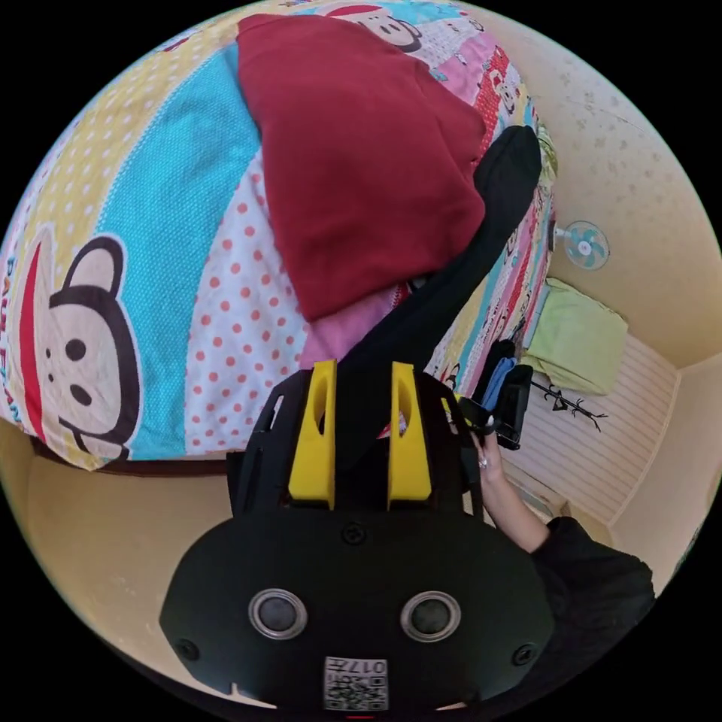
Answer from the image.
Camera-to-spot at (318, 270) range (centimeters)?
approximately 20.2 centimeters
Can you measure the spot at (318, 270) to the spot at (391, 294) (centimeters)?
approximately 13.8 centimeters
How far away from the viewer does the spot at (391, 294) sit (centimeters)?
approximately 30.8 centimeters
